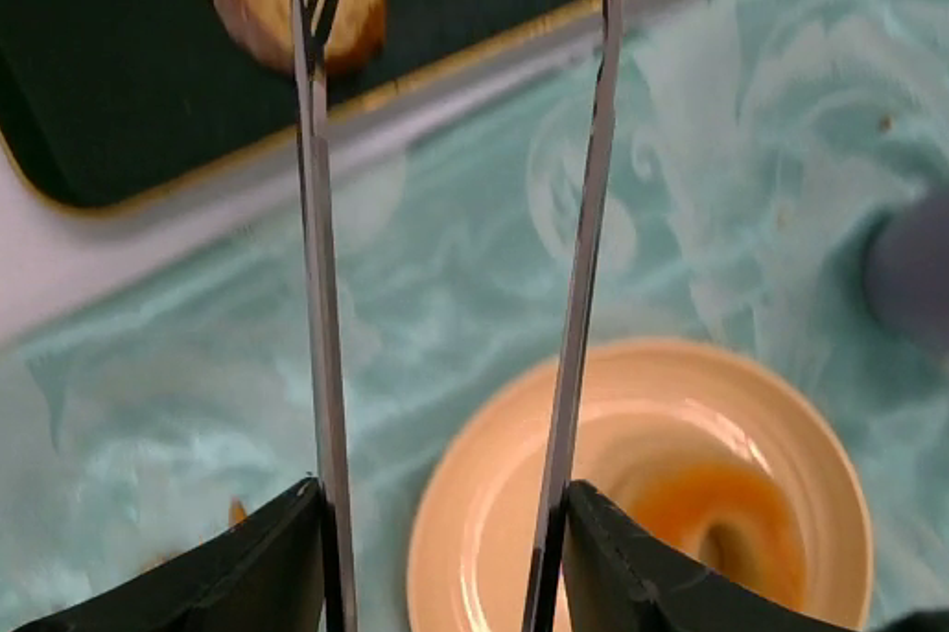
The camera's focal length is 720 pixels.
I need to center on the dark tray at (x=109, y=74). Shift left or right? From what I can see, left.
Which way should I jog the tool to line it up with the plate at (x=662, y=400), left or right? right
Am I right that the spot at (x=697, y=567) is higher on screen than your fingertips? No.
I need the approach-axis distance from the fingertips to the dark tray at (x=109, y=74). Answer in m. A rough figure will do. Looks like 0.21 metres.
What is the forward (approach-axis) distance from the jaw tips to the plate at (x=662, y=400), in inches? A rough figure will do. Approximately 5 inches.
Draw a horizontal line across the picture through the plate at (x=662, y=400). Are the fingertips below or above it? In the picture, the fingertips are below the plate at (x=662, y=400).
